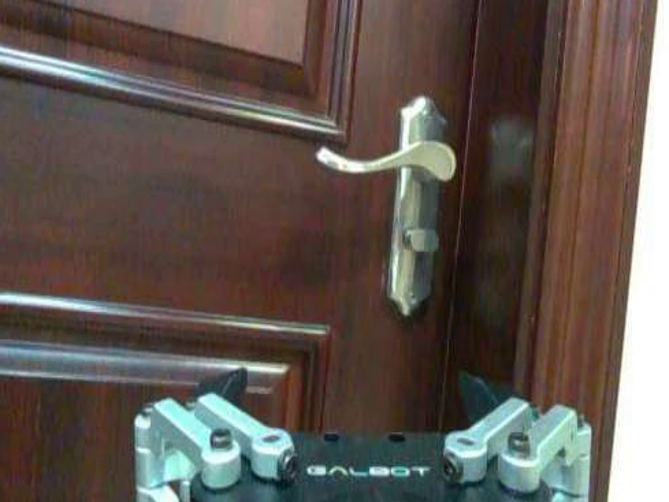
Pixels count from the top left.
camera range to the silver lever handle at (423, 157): 36.5 cm
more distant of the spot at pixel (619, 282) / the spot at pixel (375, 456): the spot at pixel (619, 282)
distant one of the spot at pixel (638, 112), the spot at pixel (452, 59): the spot at pixel (452, 59)
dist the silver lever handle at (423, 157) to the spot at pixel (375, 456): 26.1 cm
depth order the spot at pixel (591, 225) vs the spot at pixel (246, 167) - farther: the spot at pixel (246, 167)
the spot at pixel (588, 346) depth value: 32.8 cm
